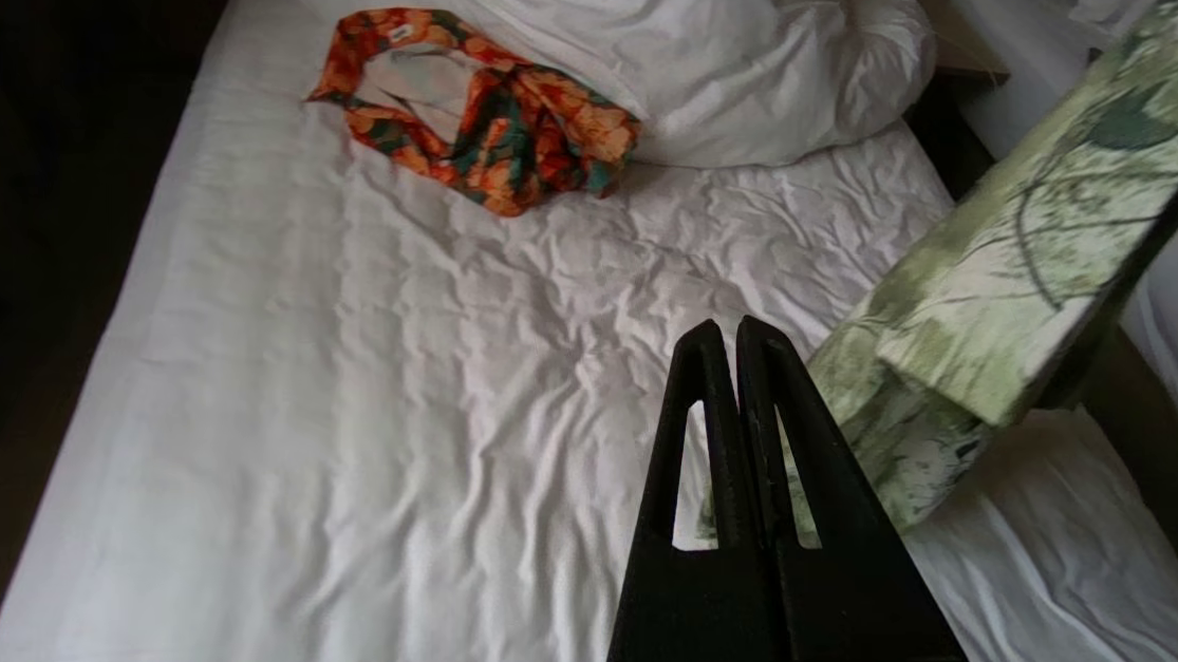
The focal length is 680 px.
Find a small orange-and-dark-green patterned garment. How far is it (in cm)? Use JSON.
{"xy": [473, 105], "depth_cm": 85.9}
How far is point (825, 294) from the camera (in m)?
0.94
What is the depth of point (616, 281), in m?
0.88
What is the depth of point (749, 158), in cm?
105.8
